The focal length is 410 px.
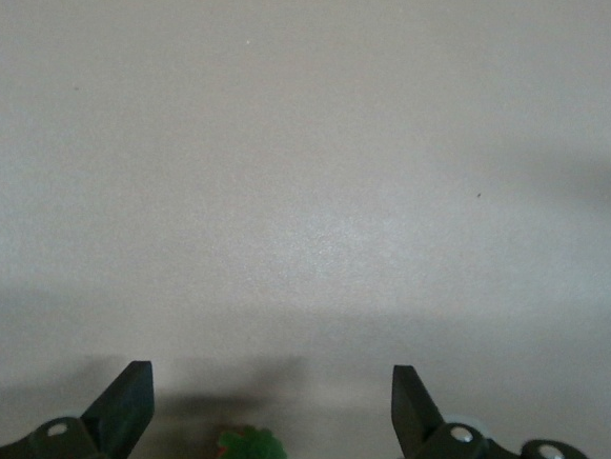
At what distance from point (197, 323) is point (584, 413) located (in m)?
0.24

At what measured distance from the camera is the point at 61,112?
16.8 centimetres

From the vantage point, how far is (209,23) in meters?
0.20

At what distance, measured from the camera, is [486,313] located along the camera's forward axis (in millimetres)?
230

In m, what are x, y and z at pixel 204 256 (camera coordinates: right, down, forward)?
(-0.045, 0.012, 0.181)

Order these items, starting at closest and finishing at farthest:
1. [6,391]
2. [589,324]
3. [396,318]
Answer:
1. [6,391]
2. [396,318]
3. [589,324]

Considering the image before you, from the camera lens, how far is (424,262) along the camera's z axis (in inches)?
8.67

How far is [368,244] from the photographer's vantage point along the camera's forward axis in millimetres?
210

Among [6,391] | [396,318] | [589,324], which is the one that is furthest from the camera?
[589,324]

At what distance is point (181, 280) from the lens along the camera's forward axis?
177 millimetres

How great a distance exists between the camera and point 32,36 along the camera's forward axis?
168 mm

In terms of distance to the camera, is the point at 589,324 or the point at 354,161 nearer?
the point at 354,161

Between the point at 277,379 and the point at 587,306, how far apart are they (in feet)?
0.67

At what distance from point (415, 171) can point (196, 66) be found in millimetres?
125

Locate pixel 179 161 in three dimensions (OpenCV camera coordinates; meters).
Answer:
(-0.057, -0.031, 0.183)

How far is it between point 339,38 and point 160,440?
21.2cm

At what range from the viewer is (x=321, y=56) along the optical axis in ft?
0.70

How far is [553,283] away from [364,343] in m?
0.13

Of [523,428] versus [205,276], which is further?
[523,428]

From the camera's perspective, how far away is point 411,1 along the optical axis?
239 mm

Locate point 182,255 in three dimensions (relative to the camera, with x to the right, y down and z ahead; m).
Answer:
(-0.054, 0.011, 0.178)

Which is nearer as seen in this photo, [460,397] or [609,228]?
[460,397]

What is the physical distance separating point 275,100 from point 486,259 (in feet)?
0.48
